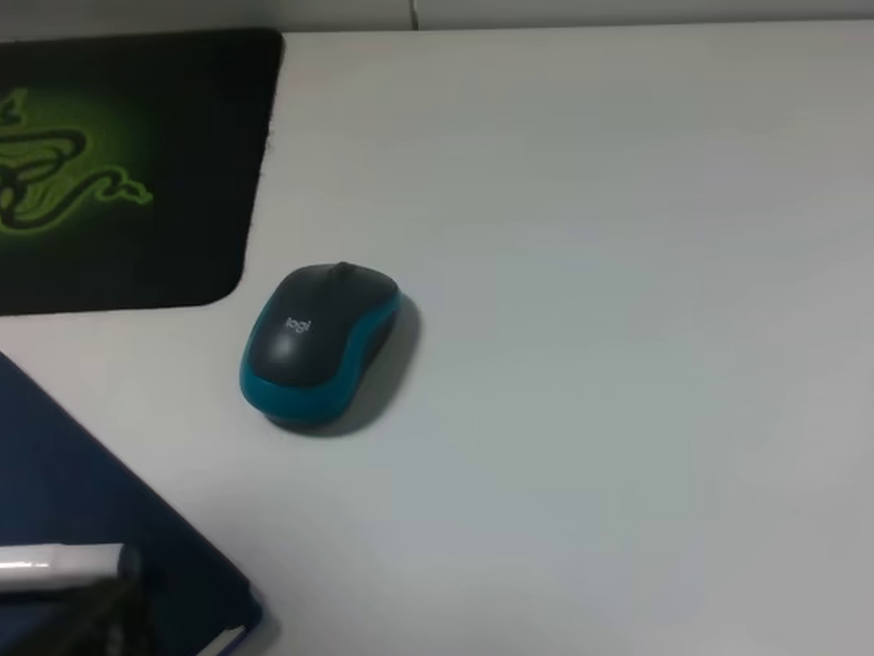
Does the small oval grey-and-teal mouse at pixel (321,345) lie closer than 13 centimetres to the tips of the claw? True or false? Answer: False
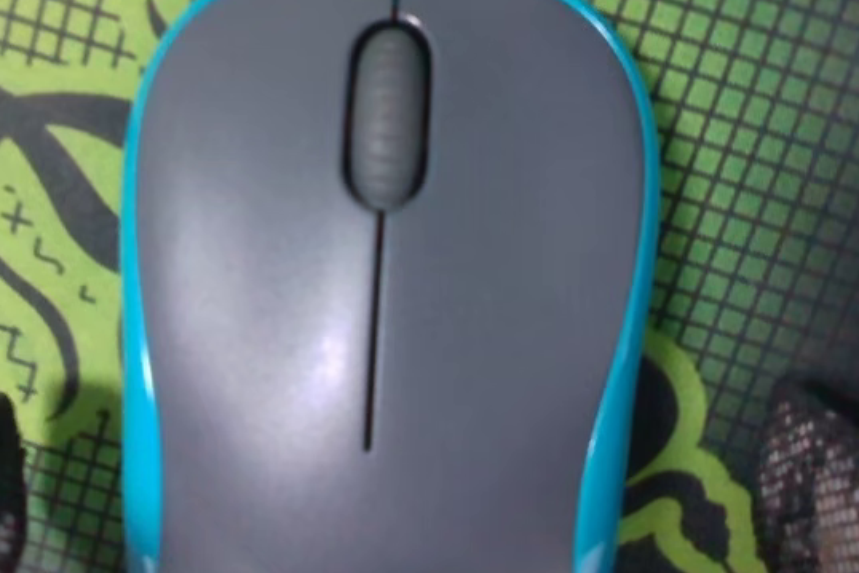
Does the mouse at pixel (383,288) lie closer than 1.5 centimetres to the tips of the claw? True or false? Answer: False
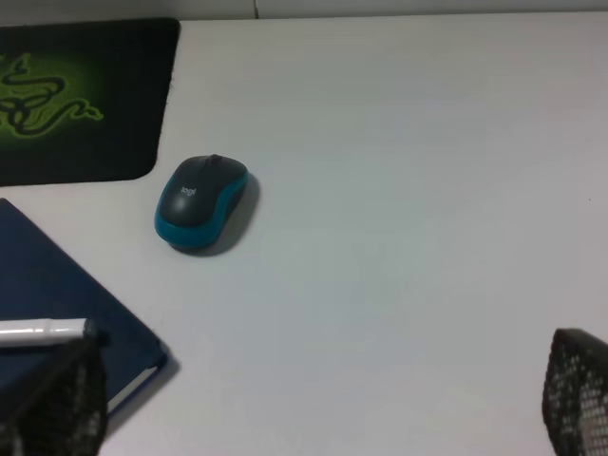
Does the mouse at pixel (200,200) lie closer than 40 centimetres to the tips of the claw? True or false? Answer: True
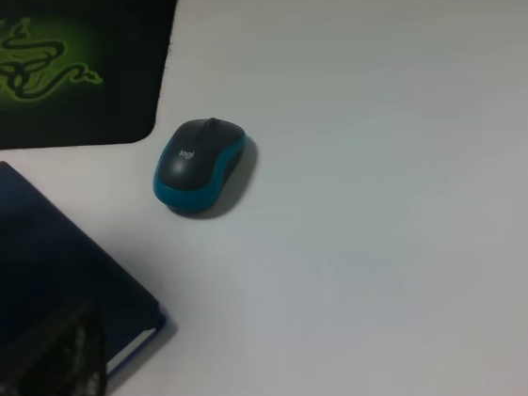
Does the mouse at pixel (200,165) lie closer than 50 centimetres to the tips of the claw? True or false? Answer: True
